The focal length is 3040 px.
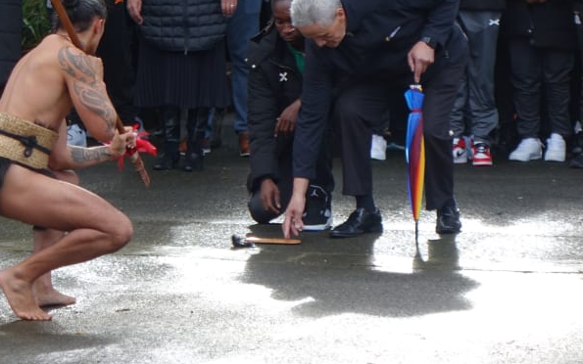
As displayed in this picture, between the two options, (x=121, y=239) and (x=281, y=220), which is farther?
(x=281, y=220)

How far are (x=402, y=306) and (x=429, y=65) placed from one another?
3.47m

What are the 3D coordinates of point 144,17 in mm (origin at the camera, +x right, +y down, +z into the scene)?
(-1040, -1168, 21534)

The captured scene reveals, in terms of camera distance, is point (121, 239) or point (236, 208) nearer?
point (121, 239)

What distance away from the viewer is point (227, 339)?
40.6 feet

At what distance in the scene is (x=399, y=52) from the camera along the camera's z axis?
54.6ft

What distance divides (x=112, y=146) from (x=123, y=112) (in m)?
10.2

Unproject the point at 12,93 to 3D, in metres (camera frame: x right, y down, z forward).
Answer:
(-1.23, -0.39, 13.44)

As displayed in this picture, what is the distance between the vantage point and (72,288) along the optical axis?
14.5 metres

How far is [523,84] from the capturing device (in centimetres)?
2220

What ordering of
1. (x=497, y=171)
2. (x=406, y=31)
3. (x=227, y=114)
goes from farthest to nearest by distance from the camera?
(x=227, y=114) > (x=497, y=171) > (x=406, y=31)

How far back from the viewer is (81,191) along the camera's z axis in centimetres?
1340

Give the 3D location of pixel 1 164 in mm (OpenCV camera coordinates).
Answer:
(-1261, -75, 13244)

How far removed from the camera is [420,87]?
16.8 metres

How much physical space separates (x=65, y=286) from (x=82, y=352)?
100 inches

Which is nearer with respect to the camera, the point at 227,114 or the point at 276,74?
the point at 276,74

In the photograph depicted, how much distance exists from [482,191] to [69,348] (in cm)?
784

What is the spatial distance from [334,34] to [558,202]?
11.8 ft

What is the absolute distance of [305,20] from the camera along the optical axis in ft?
50.3

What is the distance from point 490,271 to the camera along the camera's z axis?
588 inches

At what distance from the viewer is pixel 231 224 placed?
1774cm

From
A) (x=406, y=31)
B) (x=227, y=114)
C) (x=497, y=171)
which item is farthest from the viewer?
(x=227, y=114)

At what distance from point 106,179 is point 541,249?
564 centimetres
